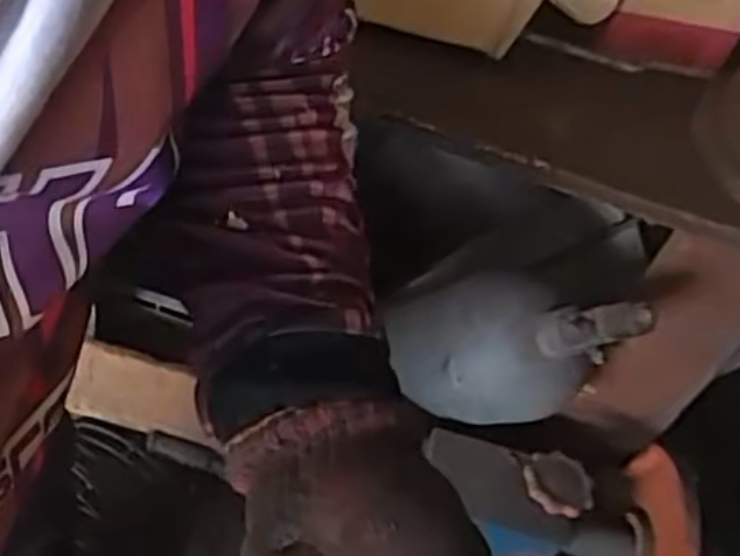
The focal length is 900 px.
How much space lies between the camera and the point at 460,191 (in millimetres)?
1376

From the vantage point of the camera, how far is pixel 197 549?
1.251 m

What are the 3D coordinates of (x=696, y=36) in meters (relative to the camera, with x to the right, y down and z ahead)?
(0.260, -0.200, 0.823)

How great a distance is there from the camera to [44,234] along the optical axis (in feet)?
0.885

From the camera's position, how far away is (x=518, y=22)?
0.747 metres

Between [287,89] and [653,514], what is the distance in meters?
0.754

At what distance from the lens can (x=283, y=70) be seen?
373 millimetres

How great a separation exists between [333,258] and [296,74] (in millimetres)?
79

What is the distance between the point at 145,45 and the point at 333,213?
167 millimetres

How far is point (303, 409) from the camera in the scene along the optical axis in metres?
0.341

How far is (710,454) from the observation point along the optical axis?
3.907 ft

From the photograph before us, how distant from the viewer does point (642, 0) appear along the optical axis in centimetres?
77.4

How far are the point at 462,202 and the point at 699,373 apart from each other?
504mm

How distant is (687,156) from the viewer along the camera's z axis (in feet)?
2.604

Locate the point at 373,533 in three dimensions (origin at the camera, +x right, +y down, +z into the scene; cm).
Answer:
(-0.1, 8.7, 31.3)

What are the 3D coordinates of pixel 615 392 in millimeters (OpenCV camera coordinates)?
(240, 118, 995)
